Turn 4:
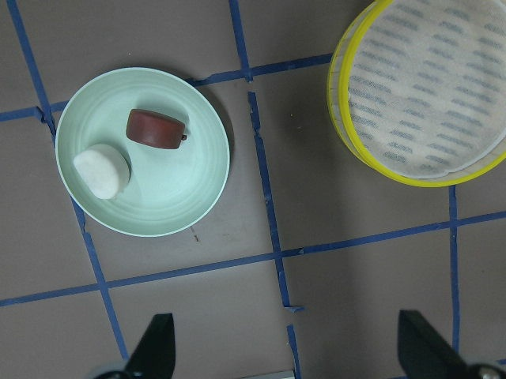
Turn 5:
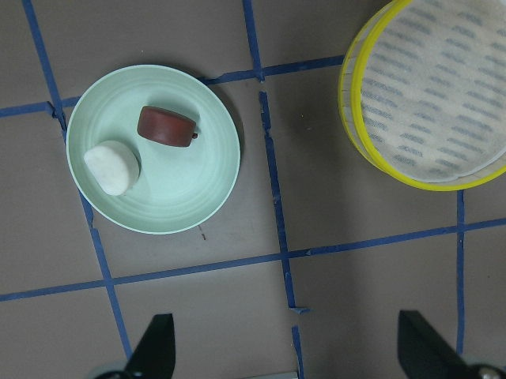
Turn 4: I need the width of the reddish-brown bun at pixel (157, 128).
1.4 inches.
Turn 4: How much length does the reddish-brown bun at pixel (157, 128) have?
2.6 inches.
